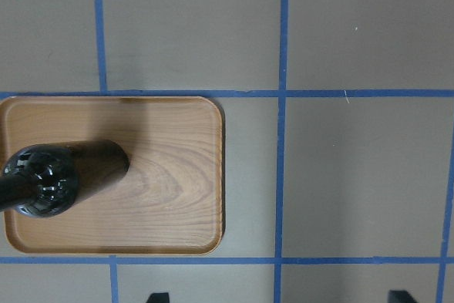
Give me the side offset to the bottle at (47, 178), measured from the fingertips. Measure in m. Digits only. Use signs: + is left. 0.199
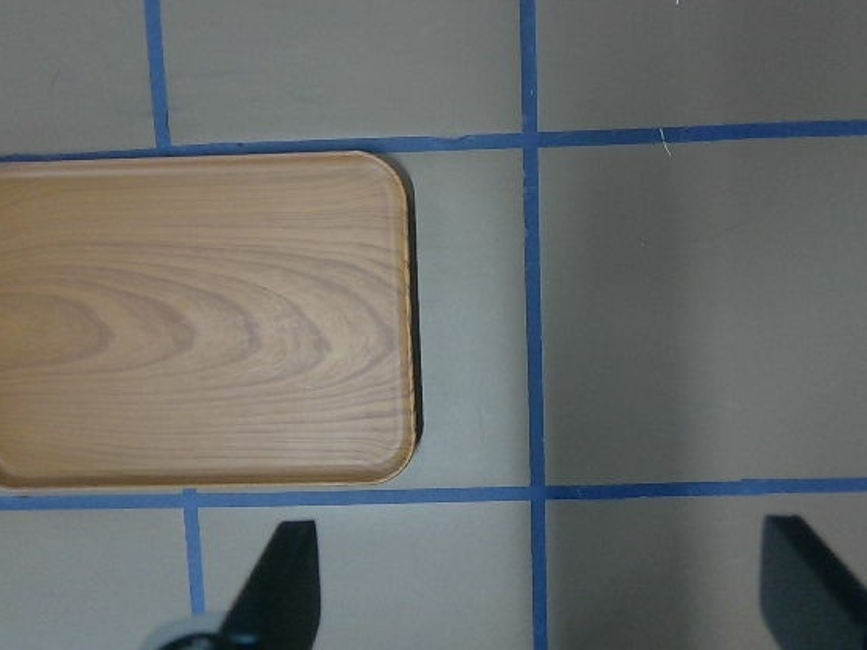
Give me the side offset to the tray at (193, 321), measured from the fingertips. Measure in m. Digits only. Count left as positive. 0.207
